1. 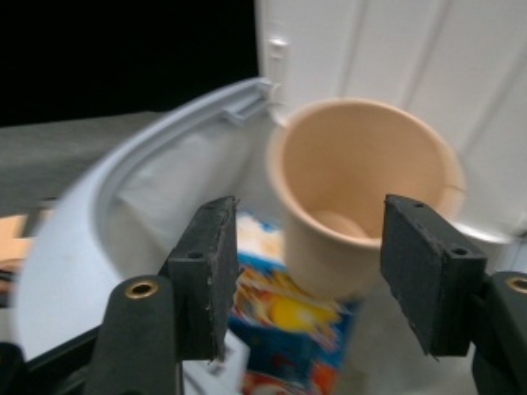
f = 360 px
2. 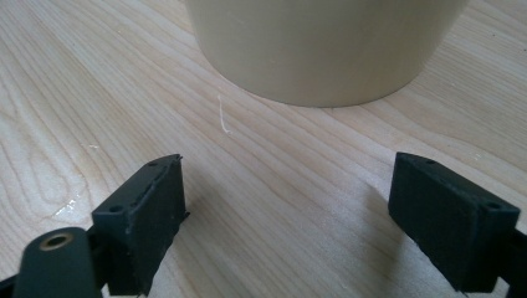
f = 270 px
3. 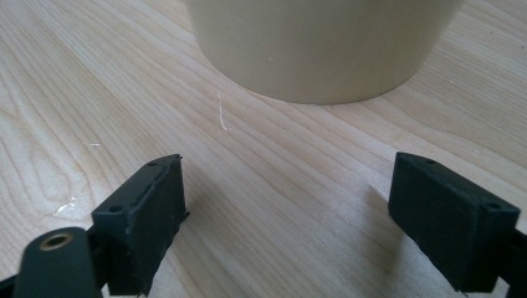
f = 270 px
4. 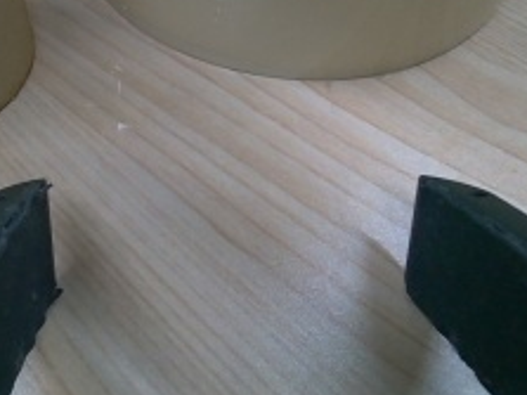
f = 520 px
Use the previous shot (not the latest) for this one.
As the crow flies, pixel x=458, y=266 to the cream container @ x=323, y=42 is 8 centimetres.
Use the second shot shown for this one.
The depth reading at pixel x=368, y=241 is 10 centimetres.
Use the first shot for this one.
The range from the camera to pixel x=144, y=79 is 122 centimetres.
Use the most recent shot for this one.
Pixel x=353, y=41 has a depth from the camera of 12 centimetres.
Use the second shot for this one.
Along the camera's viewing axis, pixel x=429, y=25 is 10 centimetres out.
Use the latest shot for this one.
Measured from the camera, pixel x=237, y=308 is 10 centimetres away.
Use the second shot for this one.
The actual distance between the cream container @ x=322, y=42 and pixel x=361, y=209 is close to 6 centimetres.
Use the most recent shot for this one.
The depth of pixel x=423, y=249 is 9 centimetres.
